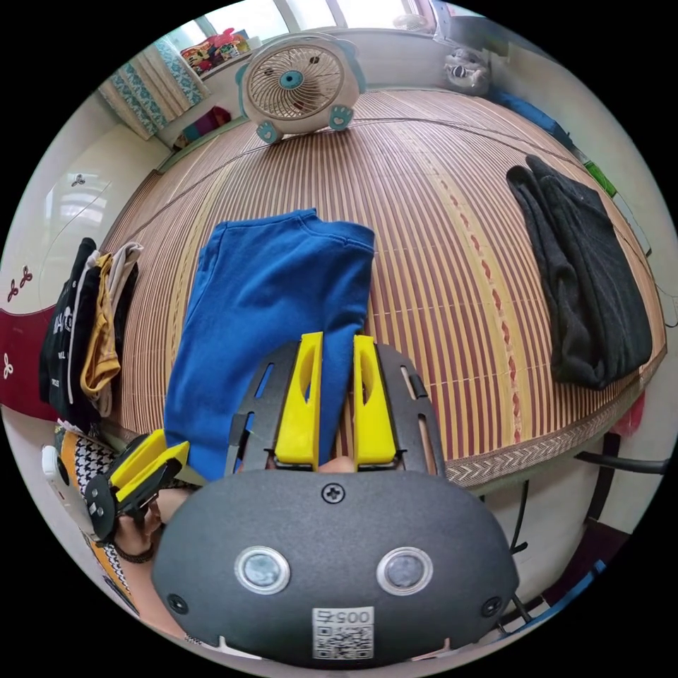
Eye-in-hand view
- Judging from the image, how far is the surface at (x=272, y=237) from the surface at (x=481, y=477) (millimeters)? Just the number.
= 330
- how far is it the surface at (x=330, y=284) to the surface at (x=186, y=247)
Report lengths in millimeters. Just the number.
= 309
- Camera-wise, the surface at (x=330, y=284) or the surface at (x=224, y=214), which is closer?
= surface at (x=330, y=284)
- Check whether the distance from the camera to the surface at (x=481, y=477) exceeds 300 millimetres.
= No.
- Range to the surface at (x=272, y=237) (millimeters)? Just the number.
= 200
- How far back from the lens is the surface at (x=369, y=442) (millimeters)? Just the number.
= 64
